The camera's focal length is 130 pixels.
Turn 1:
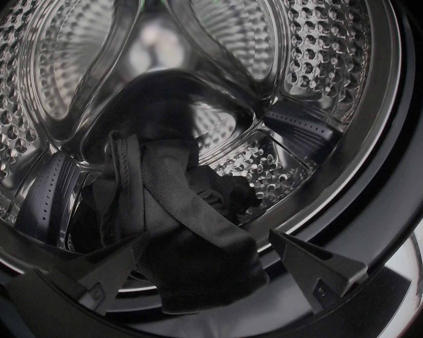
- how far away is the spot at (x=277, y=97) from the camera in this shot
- 10 inches
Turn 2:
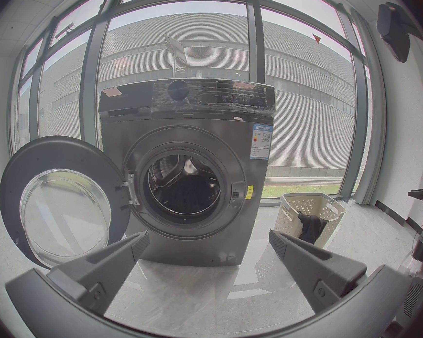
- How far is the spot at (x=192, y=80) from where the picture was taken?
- 13 inches
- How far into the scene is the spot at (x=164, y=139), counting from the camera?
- 15 inches
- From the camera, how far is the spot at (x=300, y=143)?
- 41 inches
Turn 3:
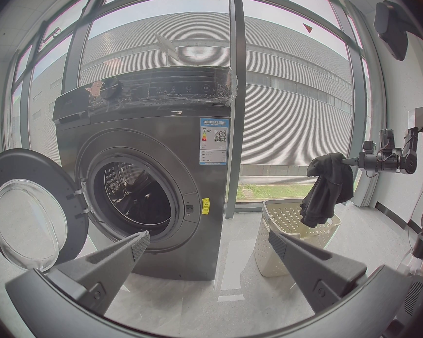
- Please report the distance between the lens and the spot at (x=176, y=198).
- 13 inches
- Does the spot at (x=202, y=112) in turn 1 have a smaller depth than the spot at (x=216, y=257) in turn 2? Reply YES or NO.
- YES
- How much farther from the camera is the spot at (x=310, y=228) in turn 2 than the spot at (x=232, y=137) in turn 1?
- 6 inches
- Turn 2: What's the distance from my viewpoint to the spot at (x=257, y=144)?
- 15 inches
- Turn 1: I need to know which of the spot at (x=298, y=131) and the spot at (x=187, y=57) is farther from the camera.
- the spot at (x=298, y=131)
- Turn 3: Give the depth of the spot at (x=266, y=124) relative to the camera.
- 36 inches
